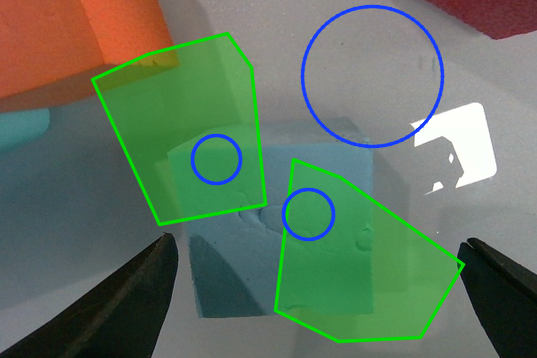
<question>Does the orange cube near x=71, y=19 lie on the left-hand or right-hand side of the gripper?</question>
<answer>left</answer>
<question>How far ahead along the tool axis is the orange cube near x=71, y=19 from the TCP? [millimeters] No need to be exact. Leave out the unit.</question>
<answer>34</answer>
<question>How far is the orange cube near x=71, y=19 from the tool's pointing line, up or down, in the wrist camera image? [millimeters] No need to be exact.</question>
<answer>57 up</answer>
